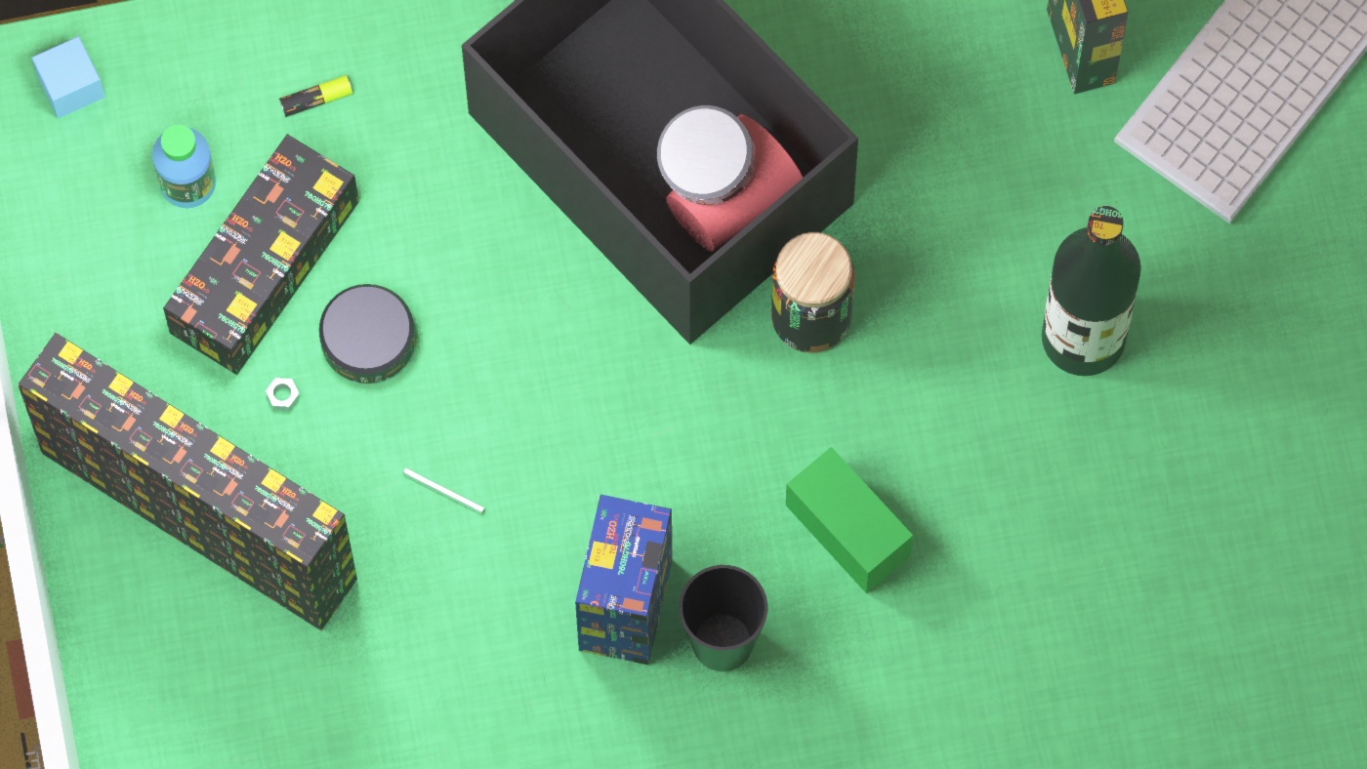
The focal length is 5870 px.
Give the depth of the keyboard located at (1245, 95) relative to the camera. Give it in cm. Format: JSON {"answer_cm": 533}
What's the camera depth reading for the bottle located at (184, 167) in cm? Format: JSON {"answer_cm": 523}
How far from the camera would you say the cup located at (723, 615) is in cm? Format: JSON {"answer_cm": 519}
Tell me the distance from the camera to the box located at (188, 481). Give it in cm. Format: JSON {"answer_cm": 502}
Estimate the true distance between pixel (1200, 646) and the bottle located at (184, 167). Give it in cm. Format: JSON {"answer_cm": 100}
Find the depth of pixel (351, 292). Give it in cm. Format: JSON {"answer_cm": 525}
